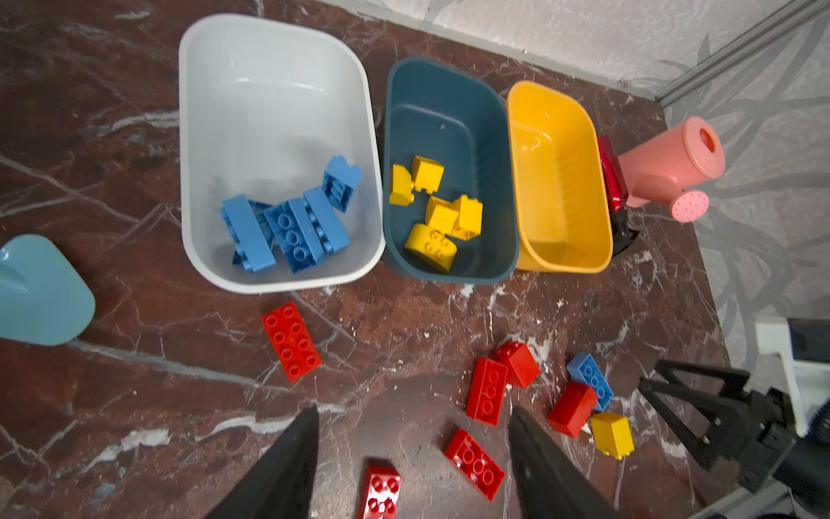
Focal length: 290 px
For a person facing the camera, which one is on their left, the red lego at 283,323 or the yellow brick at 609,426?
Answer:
the yellow brick
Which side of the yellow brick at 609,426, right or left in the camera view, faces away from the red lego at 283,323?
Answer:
right
